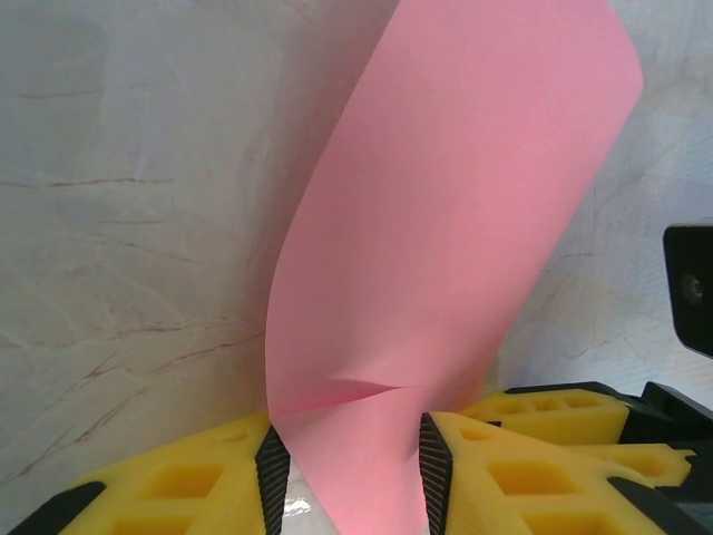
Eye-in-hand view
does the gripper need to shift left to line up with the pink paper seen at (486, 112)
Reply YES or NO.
NO.
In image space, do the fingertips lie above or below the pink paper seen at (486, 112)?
Below.
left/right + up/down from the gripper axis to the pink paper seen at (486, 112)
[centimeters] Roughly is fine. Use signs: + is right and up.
3, 6
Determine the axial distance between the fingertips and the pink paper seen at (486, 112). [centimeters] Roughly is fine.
5
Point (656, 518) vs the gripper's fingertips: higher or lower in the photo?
Lower.
